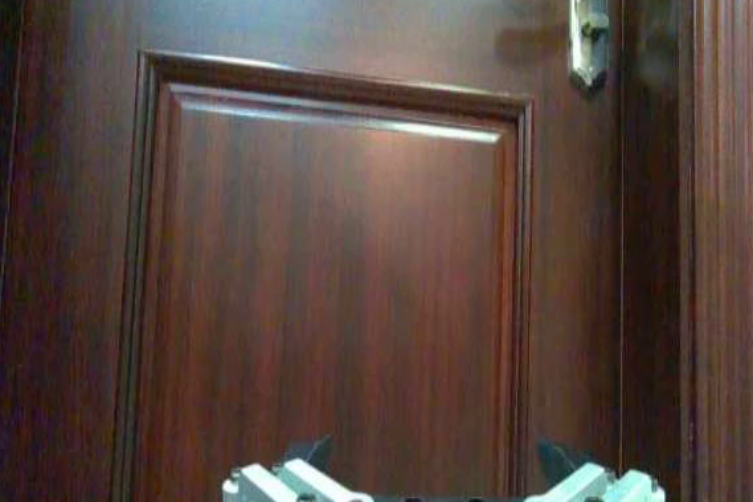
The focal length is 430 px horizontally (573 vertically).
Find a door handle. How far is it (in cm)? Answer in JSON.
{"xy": [582, 28], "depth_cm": 53.2}
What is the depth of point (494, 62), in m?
0.528
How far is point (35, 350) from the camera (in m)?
0.445
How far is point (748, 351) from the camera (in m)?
0.411
